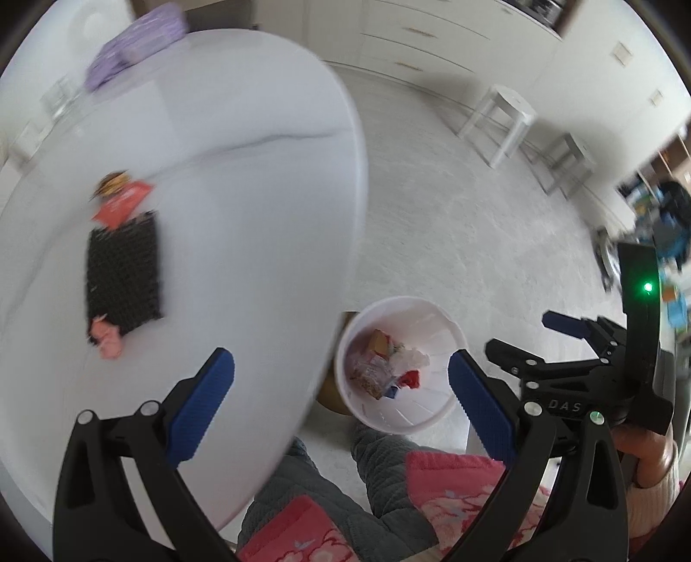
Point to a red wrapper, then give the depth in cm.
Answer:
[121, 205], 21.8 cm

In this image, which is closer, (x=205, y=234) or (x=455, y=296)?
(x=205, y=234)

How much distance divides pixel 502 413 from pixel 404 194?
1217 mm

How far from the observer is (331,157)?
0.28m

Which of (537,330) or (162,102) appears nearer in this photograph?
(162,102)

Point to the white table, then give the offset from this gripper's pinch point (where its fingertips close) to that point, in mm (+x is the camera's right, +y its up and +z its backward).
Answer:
[242,182], offset (-106, 142, -130)

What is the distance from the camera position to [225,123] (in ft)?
0.94

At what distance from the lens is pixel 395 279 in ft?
3.41

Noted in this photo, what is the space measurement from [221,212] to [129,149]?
23.6cm

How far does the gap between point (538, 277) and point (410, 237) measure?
760 millimetres

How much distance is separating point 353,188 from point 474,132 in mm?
1685

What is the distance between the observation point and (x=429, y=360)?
55.5 centimetres

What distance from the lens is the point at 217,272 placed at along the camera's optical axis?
0.23 meters

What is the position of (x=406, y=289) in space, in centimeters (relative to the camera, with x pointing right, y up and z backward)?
(26.0, -3.2, -102.9)

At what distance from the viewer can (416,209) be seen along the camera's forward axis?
115.1 cm

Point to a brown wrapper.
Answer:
(110, 184)

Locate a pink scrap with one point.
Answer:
[106,340]

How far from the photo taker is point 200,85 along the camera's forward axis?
31.8 centimetres

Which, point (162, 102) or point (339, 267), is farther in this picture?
point (162, 102)

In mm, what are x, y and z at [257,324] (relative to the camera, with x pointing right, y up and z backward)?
(-72, -37, -219)

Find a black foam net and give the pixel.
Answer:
[123,276]

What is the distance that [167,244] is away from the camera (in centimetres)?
23.2
